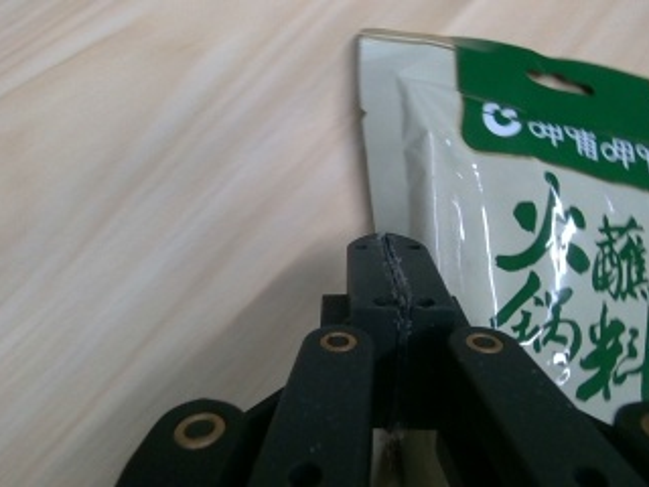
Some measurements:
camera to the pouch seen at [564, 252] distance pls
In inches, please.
3.9 inches.

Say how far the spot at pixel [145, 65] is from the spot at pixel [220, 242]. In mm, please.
58 millimeters.

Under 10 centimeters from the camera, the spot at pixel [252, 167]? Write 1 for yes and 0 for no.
0

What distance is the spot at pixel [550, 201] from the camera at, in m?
0.100 meters.

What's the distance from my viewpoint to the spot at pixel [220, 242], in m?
0.118 meters.

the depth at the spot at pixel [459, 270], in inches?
3.8 inches.

